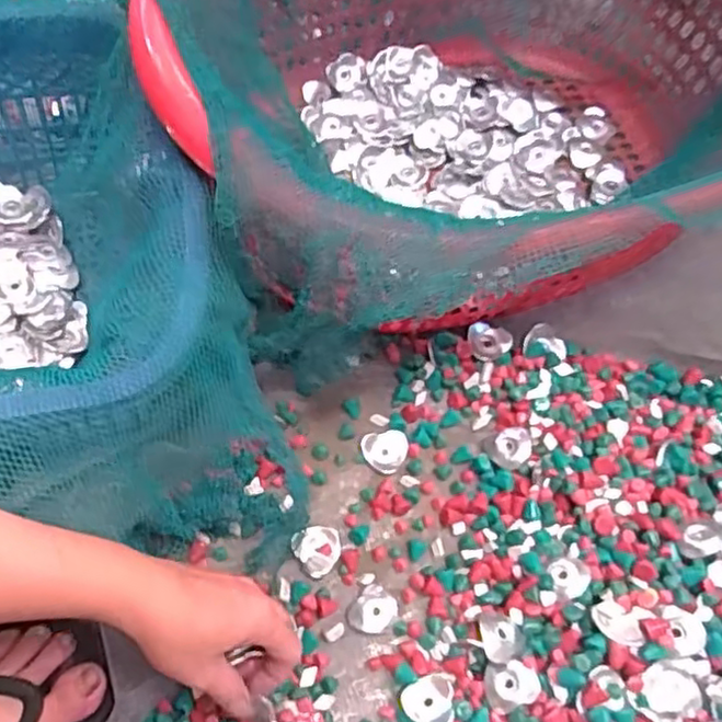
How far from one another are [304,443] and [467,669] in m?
0.206

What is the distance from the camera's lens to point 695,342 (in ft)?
2.074

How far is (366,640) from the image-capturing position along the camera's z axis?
533mm

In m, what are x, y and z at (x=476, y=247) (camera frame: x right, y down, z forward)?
(0.068, -0.069, 0.473)

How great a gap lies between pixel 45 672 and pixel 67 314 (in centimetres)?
27.1

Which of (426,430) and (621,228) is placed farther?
(426,430)

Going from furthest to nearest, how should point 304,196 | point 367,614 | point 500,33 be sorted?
1. point 500,33
2. point 367,614
3. point 304,196

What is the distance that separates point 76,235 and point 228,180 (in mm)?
260

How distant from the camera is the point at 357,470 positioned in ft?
1.944

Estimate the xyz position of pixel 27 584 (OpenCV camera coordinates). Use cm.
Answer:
(-16.7, 11.2, 35.3)

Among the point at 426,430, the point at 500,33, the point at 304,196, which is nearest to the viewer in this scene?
the point at 304,196

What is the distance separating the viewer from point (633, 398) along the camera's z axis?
2.098ft

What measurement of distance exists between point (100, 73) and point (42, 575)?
0.401 m

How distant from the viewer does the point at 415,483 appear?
0.589 m

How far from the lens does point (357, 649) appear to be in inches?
20.85

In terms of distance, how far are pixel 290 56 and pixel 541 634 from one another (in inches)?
21.99

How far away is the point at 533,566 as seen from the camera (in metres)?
0.550

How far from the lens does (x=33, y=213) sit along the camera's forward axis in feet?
2.031

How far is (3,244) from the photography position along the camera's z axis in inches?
23.86

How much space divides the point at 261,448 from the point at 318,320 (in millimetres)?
164

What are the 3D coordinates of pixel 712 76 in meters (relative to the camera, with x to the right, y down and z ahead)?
(0.308, -0.251, 0.717)

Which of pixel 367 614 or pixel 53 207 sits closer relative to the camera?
pixel 367 614

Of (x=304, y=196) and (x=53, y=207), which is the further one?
(x=53, y=207)
